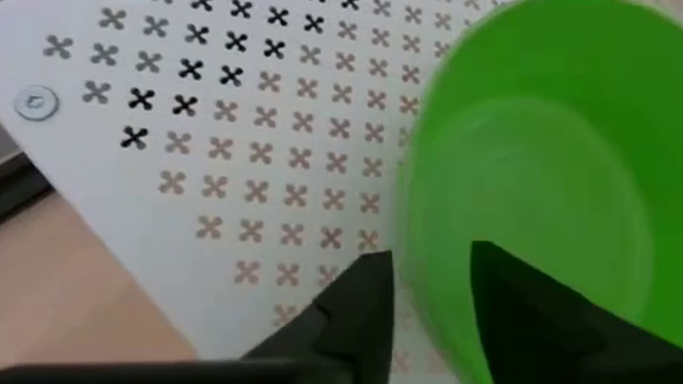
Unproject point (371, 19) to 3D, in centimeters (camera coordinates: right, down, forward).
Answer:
(1.0, -5.7, 15.1)

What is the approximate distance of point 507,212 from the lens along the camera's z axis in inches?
5.43

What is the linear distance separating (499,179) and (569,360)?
87 mm

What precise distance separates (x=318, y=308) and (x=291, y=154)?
7.1cm

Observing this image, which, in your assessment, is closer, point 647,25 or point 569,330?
point 569,330

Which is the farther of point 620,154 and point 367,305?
point 620,154

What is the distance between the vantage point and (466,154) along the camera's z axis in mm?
138

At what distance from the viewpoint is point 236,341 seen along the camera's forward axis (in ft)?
0.414

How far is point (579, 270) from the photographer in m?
0.139

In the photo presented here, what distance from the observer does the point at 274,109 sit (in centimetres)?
14.0

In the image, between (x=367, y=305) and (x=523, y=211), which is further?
(x=523, y=211)

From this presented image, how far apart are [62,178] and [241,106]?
0.049 metres

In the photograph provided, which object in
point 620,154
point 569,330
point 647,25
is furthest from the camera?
point 620,154

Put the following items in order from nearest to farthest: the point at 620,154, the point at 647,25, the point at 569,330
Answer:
the point at 569,330
the point at 647,25
the point at 620,154

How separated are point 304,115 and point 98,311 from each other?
187mm

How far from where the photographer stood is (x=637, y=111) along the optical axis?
0.445 ft

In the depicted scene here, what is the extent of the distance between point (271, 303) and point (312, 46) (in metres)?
0.078

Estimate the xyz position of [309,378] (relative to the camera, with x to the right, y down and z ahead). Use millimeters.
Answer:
(-2, 15, 39)

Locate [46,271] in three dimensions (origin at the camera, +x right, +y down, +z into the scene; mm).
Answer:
(-154, 41, 258)

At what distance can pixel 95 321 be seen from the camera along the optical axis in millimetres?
258

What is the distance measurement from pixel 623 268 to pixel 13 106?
7.11 inches

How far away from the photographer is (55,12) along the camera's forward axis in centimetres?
13.2

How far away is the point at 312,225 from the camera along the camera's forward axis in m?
0.136
